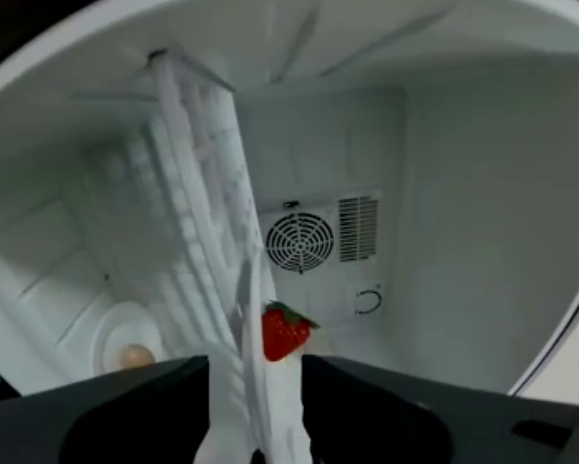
In this picture, how far from the camera is the spot at pixel (430, 269) in cm? Answer in a sentence.
Measured from the camera, the spot at pixel (430, 269) is 25.2 centimetres away.
depth of the spot at pixel (316, 35)
Report lengths in cm. Answer in a sentence.
In camera coordinates, the spot at pixel (316, 35) has a depth of 7.7 centimetres.
Which has more distance from the camera: the spot at pixel (161, 222) or the spot at pixel (138, 65)? Answer in a sentence.
Of the spot at pixel (138, 65) and the spot at pixel (161, 222), the more distant from the viewpoint is the spot at pixel (161, 222).
Tell me if the spot at pixel (125, 199) is farther away than the spot at pixel (475, 348).
yes
From the spot at pixel (125, 199), how far is the spot at pixel (316, 35) in cm? Answer in a sentence.
From the spot at pixel (125, 199) to the spot at pixel (316, 35) it is 27.9 centimetres.
How far is the spot at pixel (334, 85) from me, looking through this camera in cm? Answer in a sentence.
Looking through the camera, the spot at pixel (334, 85) is about 22.0 centimetres away.
how far apart the spot at pixel (475, 348) and the spot at pixel (430, 269)
Report lengths in cm. Answer in a sentence.
In the real scene, the spot at pixel (475, 348) and the spot at pixel (430, 269) are separated by 9.2 centimetres, point to point.
